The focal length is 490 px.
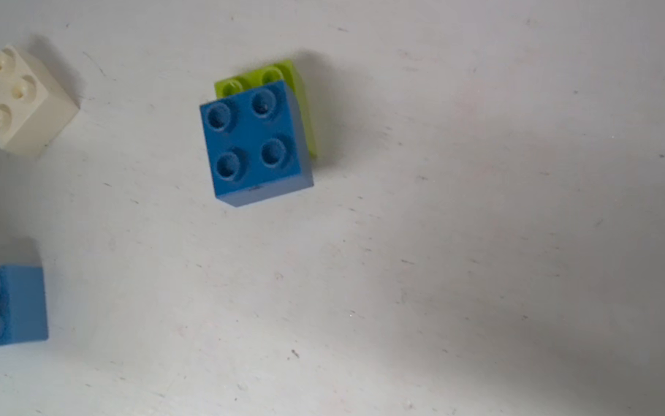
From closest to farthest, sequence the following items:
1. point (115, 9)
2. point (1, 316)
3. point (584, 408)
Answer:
point (584, 408) → point (1, 316) → point (115, 9)

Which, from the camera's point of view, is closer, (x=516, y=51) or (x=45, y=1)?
(x=516, y=51)

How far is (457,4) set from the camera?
0.685ft

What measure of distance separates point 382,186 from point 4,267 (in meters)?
0.161

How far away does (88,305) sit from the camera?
21.2cm

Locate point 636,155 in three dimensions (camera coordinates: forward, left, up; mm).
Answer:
(189, -113, 17)

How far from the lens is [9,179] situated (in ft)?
0.751

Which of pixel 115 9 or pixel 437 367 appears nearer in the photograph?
pixel 437 367

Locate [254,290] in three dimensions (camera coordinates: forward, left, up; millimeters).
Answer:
(202, 32, -33)

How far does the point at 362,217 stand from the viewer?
20.0cm

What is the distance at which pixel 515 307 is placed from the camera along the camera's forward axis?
186mm

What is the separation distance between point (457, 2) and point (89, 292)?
193 millimetres

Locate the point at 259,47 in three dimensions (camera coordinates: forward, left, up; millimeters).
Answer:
(219, 32, 63)

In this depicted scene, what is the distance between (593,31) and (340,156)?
0.105 metres

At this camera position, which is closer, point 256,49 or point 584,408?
point 584,408

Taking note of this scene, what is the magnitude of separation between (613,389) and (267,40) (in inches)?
7.38

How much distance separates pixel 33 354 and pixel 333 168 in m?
0.156

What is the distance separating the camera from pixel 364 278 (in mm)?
196

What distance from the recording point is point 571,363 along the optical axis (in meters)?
0.180

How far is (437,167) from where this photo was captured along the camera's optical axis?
19.9 centimetres

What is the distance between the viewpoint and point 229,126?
171mm

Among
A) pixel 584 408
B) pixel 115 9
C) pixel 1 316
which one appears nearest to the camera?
pixel 584 408

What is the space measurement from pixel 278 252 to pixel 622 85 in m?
0.145
